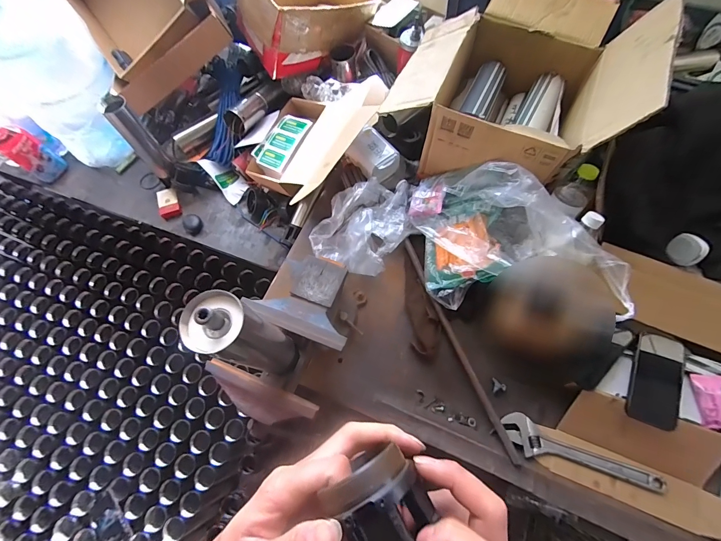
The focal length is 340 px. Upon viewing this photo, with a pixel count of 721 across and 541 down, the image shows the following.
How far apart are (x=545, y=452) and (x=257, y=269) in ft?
3.47

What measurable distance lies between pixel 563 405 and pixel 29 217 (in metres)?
2.08

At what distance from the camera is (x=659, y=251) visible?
651 mm

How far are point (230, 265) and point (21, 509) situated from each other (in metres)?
0.97

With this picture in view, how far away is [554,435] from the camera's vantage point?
67.0 cm

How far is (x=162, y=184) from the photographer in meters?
1.10

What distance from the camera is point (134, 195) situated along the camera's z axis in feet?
3.52

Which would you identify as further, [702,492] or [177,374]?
[177,374]

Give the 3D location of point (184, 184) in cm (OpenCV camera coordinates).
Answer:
(-54.5, -26.6, 104.7)

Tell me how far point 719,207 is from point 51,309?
6.652 ft

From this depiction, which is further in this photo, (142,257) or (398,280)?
(142,257)

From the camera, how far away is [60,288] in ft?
4.49

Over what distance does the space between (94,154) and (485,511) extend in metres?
1.40

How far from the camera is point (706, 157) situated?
0.63 m

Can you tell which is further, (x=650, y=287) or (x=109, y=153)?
(x=109, y=153)

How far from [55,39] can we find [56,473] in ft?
4.29

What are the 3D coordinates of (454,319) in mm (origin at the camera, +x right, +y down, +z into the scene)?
(201, 106, 727)

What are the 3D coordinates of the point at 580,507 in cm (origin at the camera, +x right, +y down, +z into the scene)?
(40.3, 43.6, 62.1)

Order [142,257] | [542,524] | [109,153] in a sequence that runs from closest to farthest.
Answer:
[542,524] < [109,153] < [142,257]

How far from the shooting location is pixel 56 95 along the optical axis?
104.5cm

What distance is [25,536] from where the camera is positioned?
1019mm

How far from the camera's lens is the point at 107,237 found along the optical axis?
1433 mm

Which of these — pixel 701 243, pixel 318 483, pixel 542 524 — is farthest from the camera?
pixel 542 524
